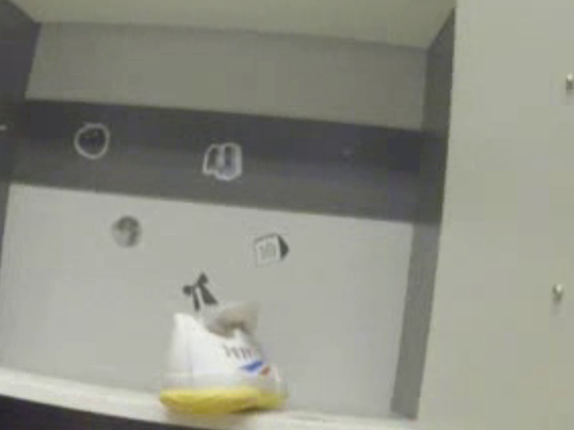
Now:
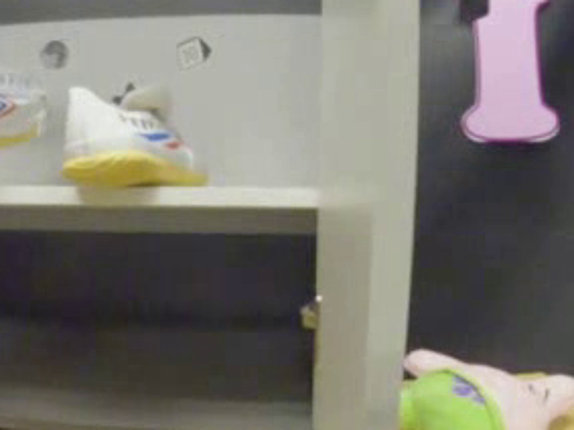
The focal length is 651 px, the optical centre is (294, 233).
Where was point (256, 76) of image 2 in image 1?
[334, 277]
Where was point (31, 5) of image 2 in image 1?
[106, 173]
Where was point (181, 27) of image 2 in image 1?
[260, 220]
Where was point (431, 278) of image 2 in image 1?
out of view
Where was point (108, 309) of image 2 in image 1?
out of view
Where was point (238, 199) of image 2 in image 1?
out of view
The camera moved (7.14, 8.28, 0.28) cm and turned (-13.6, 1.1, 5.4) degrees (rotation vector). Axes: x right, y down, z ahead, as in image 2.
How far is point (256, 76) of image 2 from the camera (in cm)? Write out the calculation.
Match in image 1: (334, 277)
Lens distortion: too large to triangulate
Depth by eye ≈ 72.7 cm
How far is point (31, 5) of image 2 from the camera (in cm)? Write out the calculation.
Match in image 1: (106, 173)
Lens distortion: too large to triangulate
Depth by eye ≈ 71.0 cm
